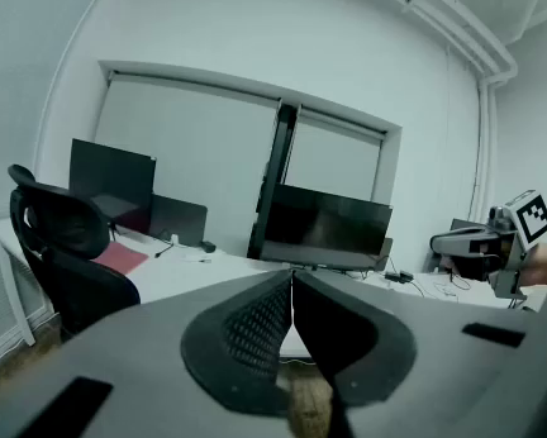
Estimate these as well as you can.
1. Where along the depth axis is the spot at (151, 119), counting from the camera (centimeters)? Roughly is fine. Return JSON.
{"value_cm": 105}
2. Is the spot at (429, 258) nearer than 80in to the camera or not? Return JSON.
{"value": true}
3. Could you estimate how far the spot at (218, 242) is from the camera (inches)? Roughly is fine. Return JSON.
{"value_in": 50}
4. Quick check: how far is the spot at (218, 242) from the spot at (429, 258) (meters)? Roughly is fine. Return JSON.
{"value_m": 1.61}
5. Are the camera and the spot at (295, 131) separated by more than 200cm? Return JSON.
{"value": false}
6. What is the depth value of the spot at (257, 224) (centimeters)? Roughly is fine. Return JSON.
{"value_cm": 132}
